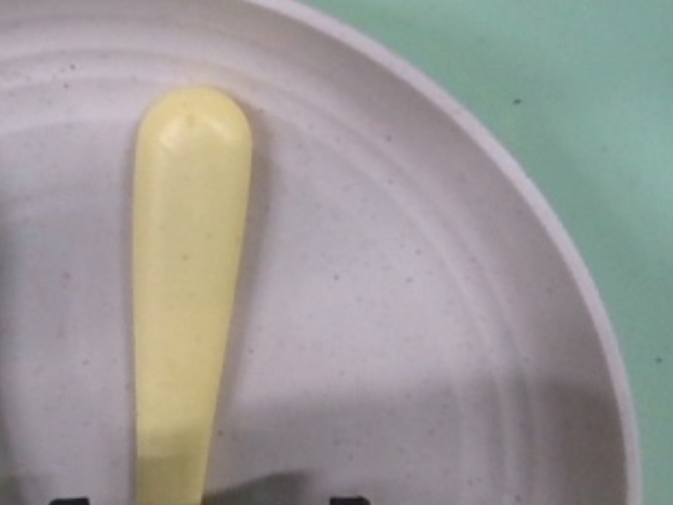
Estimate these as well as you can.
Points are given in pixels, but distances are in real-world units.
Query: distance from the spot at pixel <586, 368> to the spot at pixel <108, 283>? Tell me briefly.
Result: Somewhere around 0.093 meters.
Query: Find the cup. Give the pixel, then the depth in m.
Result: I can't see the cup here.
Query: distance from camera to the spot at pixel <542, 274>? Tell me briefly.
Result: About 0.155 meters from the camera.
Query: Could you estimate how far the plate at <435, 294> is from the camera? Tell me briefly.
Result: Maybe 0.171 meters.
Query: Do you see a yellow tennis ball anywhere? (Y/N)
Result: N
